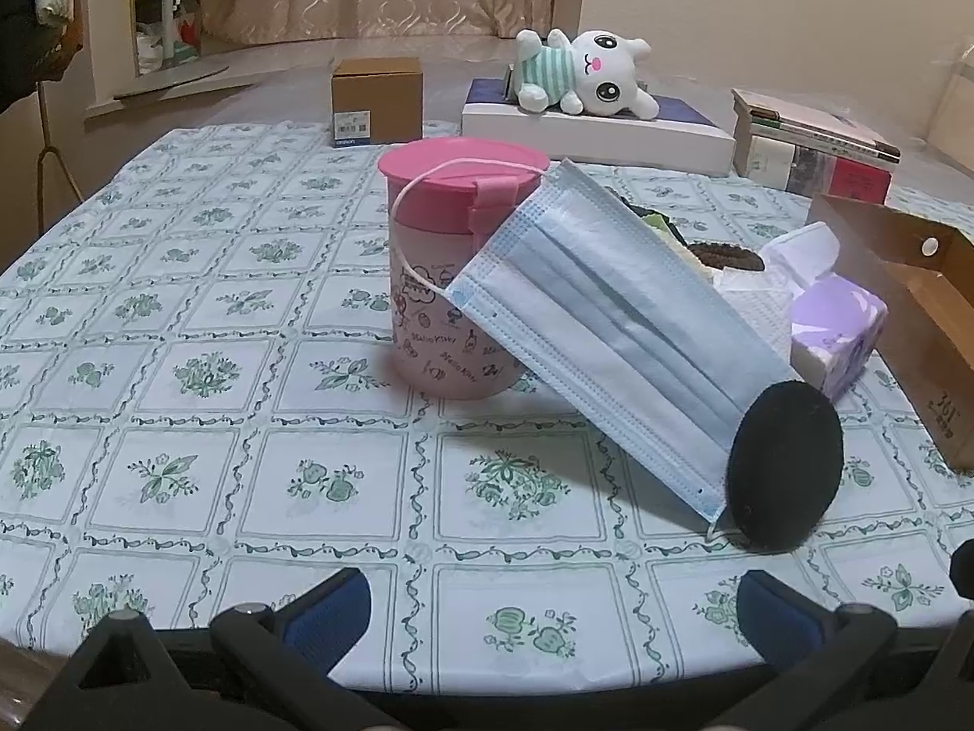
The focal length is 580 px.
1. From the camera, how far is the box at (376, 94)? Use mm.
About 636 mm
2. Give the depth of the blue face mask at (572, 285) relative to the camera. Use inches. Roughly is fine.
About 11 in
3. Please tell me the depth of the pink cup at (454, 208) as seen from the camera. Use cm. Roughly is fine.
About 26 cm
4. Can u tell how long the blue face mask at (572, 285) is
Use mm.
About 154 mm
